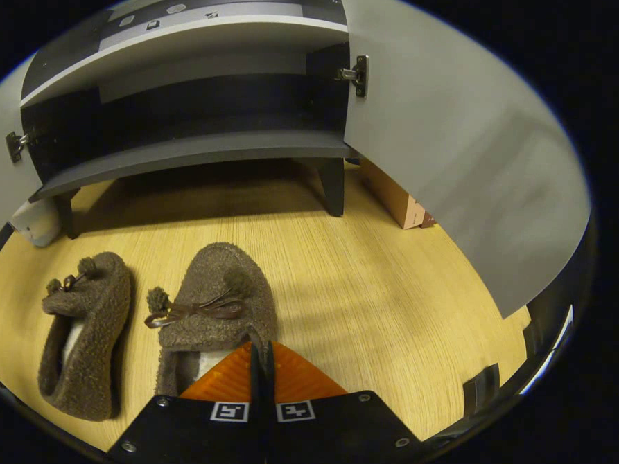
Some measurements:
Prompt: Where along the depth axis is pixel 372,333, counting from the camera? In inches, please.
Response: Approximately 9.0 in.

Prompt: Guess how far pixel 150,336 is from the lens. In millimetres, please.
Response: Pixel 150,336 sits about 180 mm away.

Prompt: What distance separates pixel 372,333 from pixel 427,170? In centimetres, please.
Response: Straight line: 20.2 cm.

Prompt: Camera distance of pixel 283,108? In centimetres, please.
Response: 46.8 cm.

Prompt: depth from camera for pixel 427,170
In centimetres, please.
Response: About 16.4 cm.

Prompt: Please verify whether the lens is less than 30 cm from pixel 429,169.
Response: Yes

